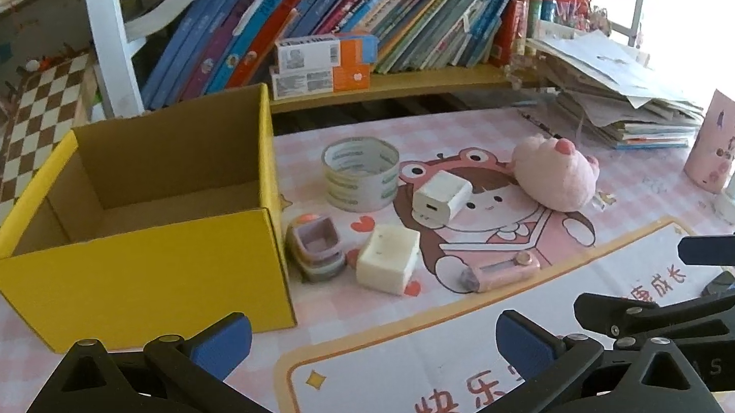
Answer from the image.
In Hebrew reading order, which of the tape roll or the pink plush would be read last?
the tape roll
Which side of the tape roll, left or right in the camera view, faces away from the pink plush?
left
